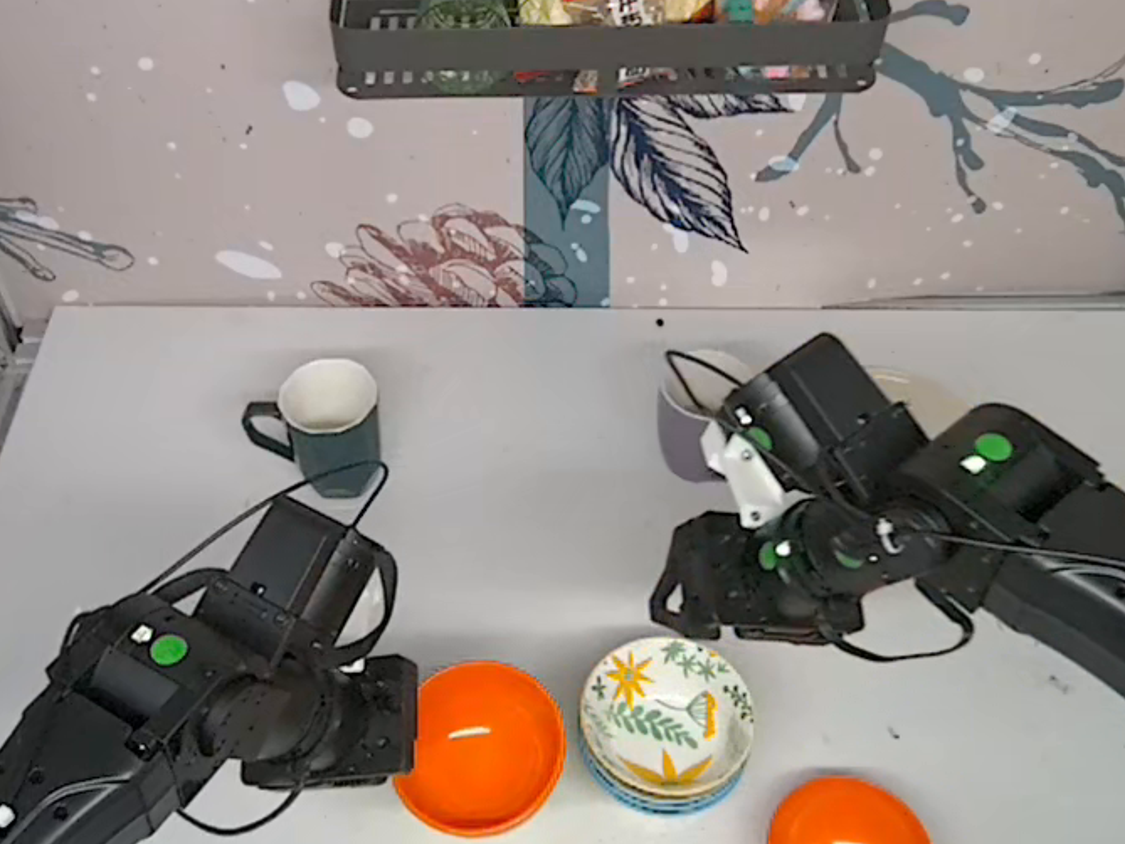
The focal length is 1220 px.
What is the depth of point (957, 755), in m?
0.942
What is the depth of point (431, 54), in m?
0.882
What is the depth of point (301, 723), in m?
0.618
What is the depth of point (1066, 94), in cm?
112.7
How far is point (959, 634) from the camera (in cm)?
60.5
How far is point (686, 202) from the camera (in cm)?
120.9
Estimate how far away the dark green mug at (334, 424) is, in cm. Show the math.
Endpoints: (283, 380), (384, 469)
Actual size ≈ 11.5 cm
Size in the image = √((384 − 283)² + (469 − 380)²) = 135 px
Distance = focal length × actual size ÷ size in the image = 1220 × 11.5 ÷ 135 = 103.9 cm
